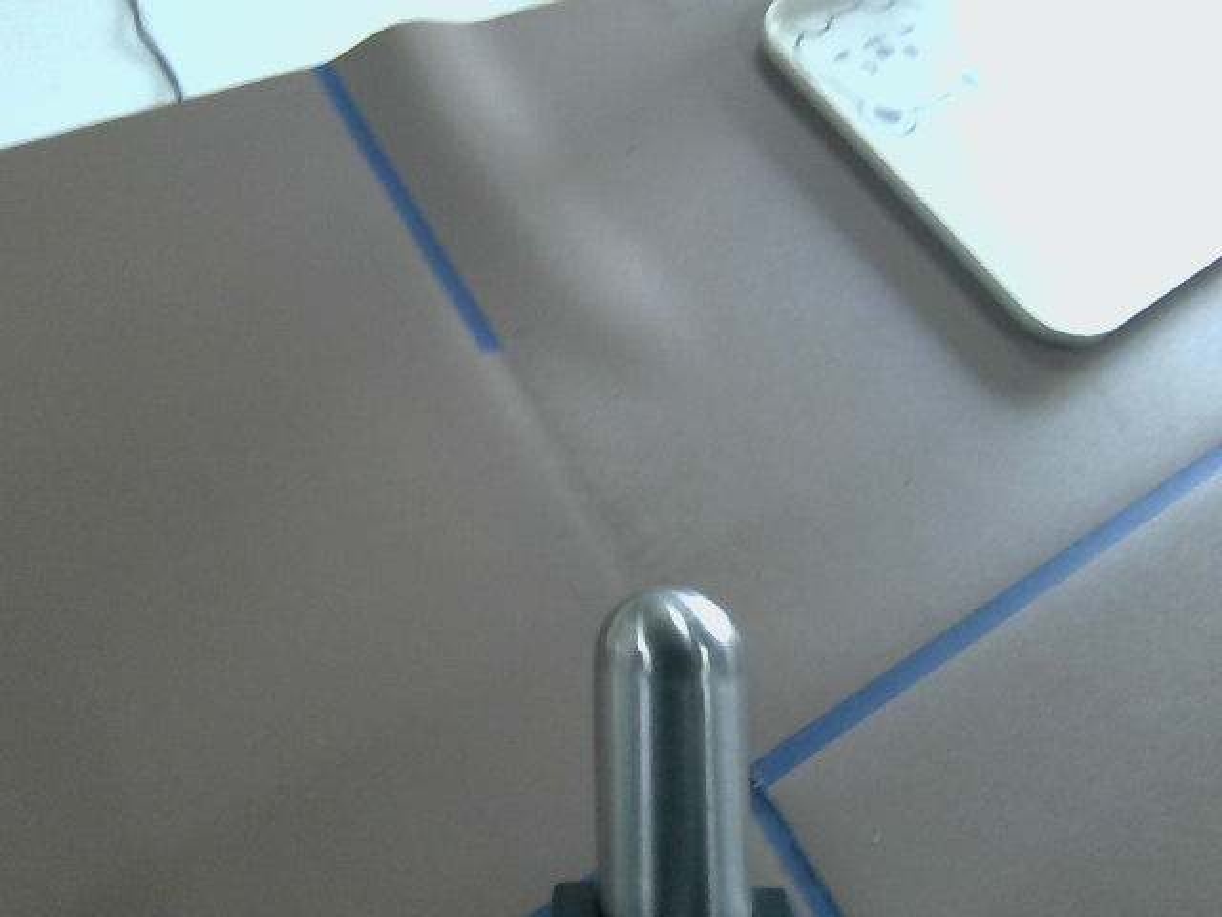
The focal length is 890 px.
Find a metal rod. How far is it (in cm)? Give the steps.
Location: (669, 667)
Opposite edges: (595, 756), (742, 752)
Apparent size = sqrt((742 - 595)^2 + (756 - 752)^2) = 147 px
True size: about 2.2 cm
Depth = focal length * true size / apparent size = 890 * 2.2 / 147 = 13.3 cm
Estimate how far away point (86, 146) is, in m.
0.41
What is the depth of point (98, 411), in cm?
35.3
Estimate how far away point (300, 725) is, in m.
0.31
